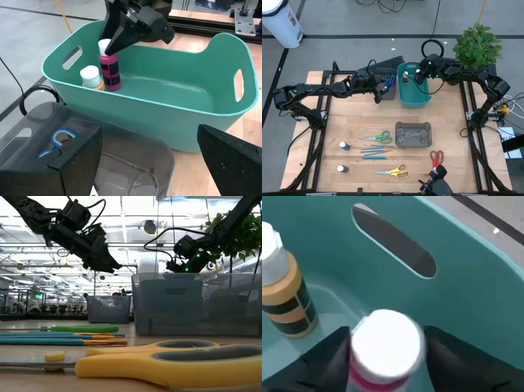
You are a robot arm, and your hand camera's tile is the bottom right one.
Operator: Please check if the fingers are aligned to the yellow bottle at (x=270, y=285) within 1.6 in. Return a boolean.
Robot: false
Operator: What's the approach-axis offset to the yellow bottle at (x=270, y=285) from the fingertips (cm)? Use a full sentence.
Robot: The forward distance from the fingertips along the tool axis to the yellow bottle at (x=270, y=285) is 2.9 cm.
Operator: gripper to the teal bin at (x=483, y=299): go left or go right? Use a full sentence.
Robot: To grasp the teal bin at (x=483, y=299), the jaws have to slide right.
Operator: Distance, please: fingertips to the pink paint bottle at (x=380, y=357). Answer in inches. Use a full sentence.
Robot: The gap from the gripper tips to the pink paint bottle at (x=380, y=357) is around 0.7 in.
